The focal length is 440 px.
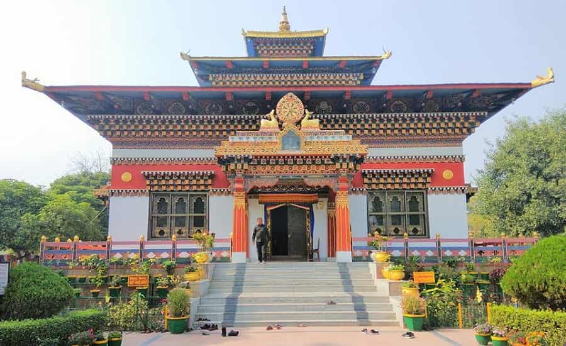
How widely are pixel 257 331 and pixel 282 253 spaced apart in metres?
8.11

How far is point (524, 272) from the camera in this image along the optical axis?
8430mm

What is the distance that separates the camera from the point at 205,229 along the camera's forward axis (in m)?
17.6

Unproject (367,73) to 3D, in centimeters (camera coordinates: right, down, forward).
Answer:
(432, -506, 2238)

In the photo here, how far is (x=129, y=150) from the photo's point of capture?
17.9m

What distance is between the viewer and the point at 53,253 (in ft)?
47.4

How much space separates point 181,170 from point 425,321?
36.6 ft

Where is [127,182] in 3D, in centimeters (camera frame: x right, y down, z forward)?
(-625, 37, 1767)

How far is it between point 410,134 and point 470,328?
358 inches

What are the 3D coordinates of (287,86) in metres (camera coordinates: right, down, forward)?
(0.16, -3.47, 17.58)

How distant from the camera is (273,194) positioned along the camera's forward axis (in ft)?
57.9

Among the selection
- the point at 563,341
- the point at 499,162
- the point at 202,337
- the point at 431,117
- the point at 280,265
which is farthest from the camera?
the point at 499,162

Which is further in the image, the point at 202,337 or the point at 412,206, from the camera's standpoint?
the point at 412,206

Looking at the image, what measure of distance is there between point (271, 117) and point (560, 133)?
59.0 feet

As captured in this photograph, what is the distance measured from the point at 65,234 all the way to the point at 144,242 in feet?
46.5

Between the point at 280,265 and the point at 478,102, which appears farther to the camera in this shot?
the point at 478,102

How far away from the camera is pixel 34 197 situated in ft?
90.8

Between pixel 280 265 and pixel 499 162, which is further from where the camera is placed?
pixel 499 162

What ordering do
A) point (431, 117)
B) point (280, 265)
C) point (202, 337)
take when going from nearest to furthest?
point (202, 337), point (280, 265), point (431, 117)

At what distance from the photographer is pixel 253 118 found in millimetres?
18094

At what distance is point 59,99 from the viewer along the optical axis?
1748 cm

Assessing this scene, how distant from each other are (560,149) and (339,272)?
1697 centimetres

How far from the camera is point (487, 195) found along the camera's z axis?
26438 millimetres
